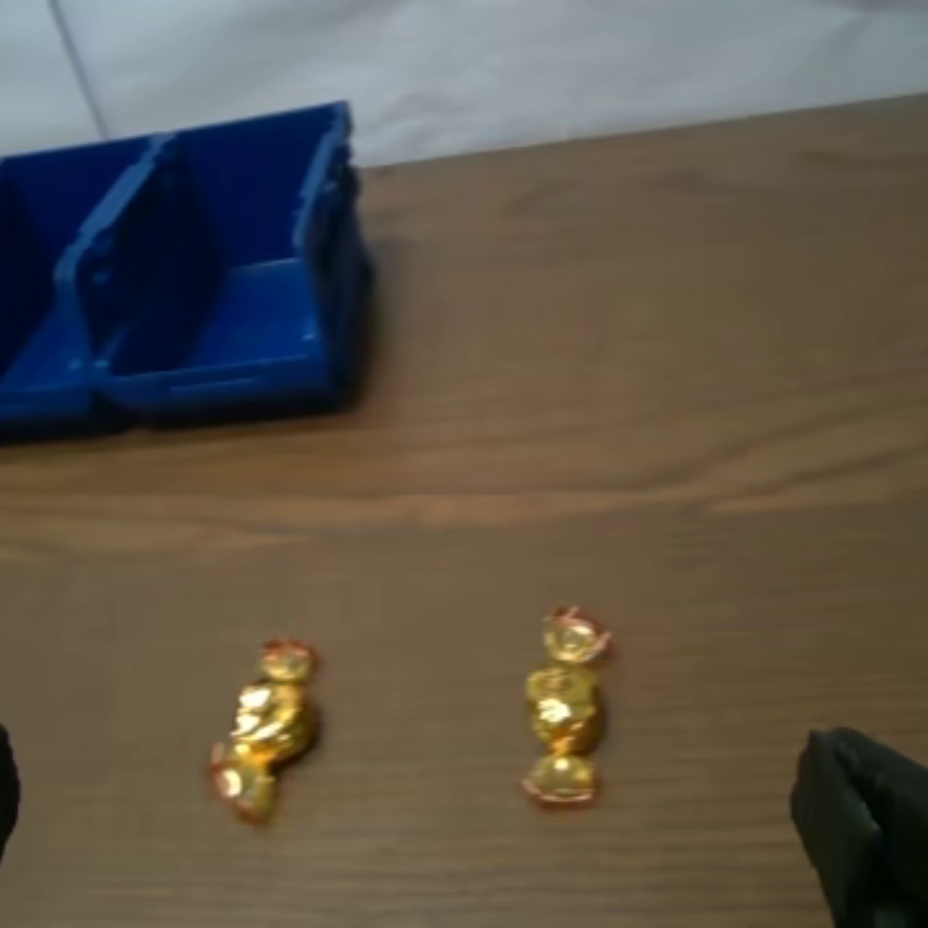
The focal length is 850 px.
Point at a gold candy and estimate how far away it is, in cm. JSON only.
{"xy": [563, 686], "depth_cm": 23.5}
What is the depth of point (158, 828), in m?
0.235
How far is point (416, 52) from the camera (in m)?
0.516
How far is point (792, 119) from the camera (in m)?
0.518
